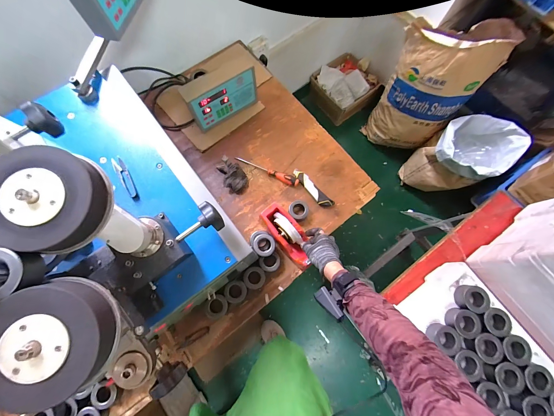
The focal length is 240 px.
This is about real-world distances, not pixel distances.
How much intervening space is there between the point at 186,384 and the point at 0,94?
1238 millimetres

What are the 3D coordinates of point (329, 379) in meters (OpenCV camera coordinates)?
(0.261, 0.854, 1.178)

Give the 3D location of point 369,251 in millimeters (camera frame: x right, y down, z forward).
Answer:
(524, 246, 1334)

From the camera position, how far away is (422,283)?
660mm

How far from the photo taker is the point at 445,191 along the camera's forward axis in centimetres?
129.2

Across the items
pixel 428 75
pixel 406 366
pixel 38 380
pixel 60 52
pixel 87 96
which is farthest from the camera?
pixel 428 75

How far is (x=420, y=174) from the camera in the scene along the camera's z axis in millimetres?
1314

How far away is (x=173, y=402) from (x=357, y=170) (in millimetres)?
1173

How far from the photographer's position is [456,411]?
0.763ft

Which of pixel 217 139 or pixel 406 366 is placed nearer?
pixel 406 366

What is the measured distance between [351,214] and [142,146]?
59.8 cm

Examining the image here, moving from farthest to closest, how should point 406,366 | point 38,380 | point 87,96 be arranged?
point 87,96 → point 406,366 → point 38,380

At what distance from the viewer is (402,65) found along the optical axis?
109.3cm

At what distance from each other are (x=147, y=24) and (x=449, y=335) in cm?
115.9

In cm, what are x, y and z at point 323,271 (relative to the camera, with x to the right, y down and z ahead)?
(10.1, 13.9, 51.8)

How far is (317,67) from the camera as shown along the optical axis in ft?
4.647

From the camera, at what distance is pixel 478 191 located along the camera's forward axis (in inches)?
47.65

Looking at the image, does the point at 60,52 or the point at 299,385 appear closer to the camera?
the point at 299,385

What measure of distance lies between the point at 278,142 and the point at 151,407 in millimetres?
1011

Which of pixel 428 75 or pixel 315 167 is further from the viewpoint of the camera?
pixel 428 75

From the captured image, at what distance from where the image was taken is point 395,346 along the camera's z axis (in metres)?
0.353

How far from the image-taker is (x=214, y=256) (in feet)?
1.695

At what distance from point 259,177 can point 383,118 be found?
3.098 feet
